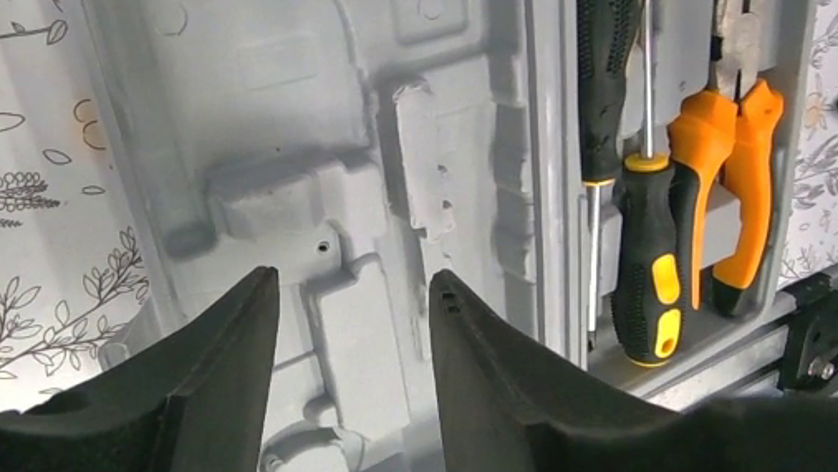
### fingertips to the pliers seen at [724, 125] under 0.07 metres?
Nope.

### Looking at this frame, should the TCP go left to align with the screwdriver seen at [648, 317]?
Nope.

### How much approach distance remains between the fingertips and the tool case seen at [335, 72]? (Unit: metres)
About 0.062 metres.

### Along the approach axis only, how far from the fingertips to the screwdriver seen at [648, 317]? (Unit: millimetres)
About 35 millimetres.

